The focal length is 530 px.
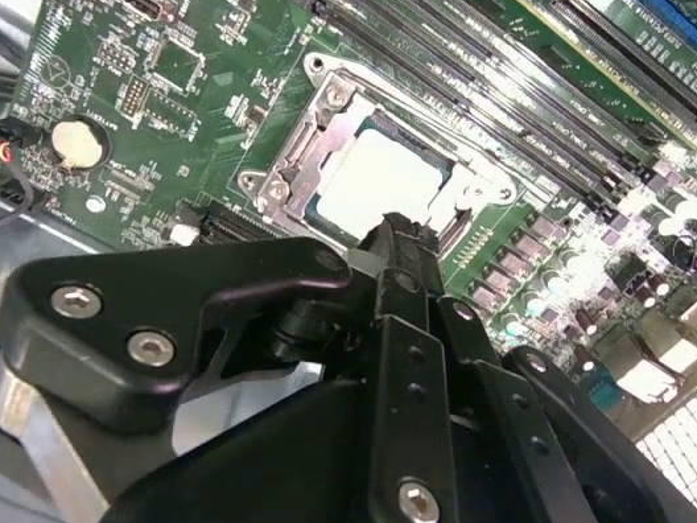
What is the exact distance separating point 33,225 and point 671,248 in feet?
0.919

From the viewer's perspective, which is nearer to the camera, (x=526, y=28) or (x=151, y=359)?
(x=151, y=359)

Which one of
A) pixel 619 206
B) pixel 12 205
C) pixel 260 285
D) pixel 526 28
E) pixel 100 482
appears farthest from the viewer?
pixel 12 205

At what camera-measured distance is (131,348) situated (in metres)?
0.068

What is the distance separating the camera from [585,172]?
214 mm

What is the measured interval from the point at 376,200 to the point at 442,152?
3.3 cm

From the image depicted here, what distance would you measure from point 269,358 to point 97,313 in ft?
0.136

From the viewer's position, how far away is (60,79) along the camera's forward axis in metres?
0.209

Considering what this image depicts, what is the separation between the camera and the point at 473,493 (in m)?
0.076

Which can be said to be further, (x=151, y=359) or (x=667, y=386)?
(x=667, y=386)

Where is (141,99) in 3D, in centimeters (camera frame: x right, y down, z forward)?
(-8.2, -6.4, 21.2)

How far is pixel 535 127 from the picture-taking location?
0.682 feet

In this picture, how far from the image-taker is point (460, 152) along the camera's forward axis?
0.213m

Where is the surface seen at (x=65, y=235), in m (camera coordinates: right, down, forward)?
(-0.125, -0.011, 0.234)

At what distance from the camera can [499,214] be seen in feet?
0.745

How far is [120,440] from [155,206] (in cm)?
18.0

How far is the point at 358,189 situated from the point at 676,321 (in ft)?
0.520

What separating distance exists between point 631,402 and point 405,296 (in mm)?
196

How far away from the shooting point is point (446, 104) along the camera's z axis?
205 mm

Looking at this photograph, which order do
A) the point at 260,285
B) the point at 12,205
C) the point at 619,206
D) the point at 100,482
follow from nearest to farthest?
the point at 100,482
the point at 260,285
the point at 619,206
the point at 12,205

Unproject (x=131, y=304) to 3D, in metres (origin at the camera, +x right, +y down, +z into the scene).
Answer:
(-0.031, 0.006, 0.075)

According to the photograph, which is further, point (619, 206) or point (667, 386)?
point (667, 386)

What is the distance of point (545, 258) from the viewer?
0.236 m
